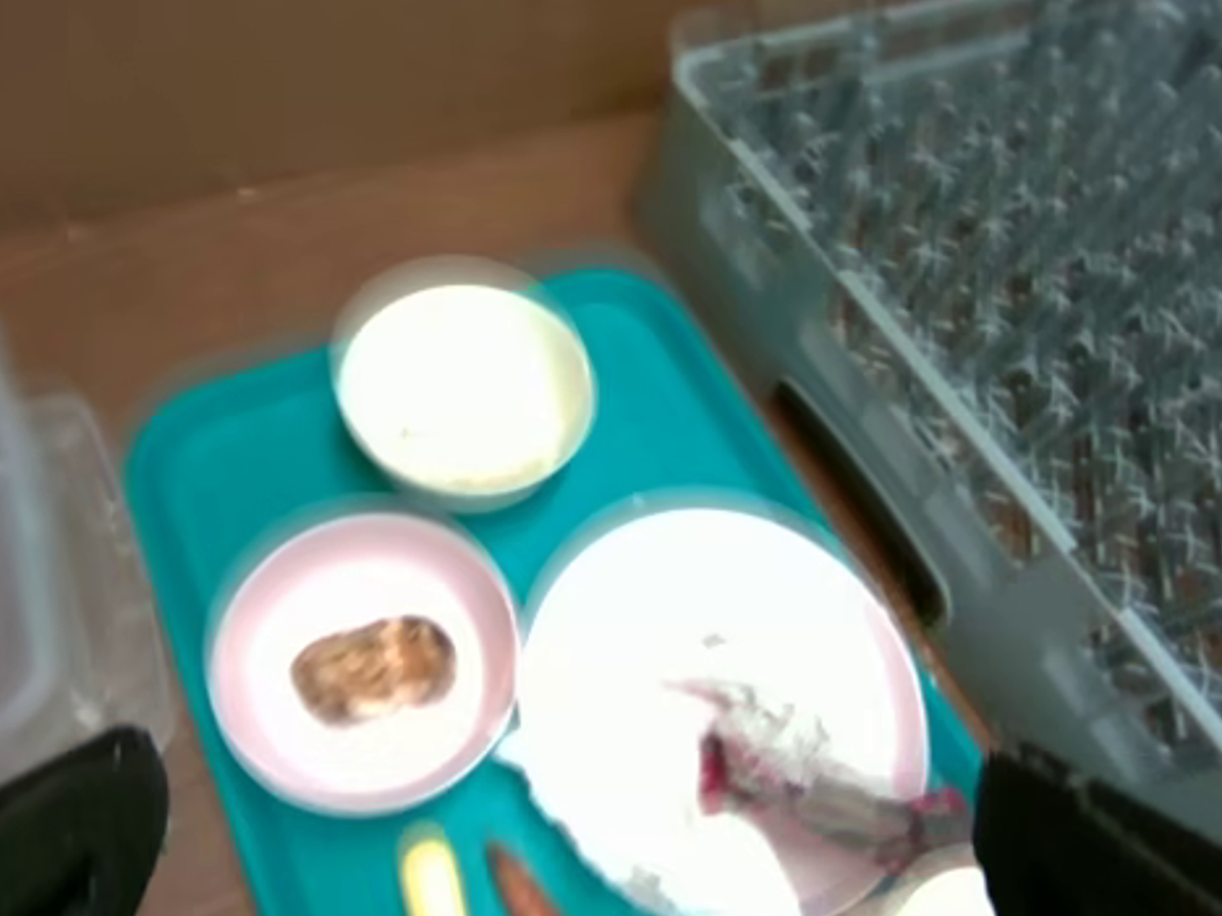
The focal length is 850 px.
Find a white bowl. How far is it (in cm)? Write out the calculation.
Location: (461, 375)
Edge pixels: (377, 463), (542, 299)
Apparent size = √((542 − 377)² + (463 − 299)²) = 233 px
Physical size ≈ 11.8 cm
Distance from the camera = focal length × physical size ÷ apparent size = 850 × 11.8 ÷ 233 = 43.0 cm
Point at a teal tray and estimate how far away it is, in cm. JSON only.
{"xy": [242, 459], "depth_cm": 41.6}
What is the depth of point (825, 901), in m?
0.345
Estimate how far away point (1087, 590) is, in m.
0.346
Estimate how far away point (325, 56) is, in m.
0.465
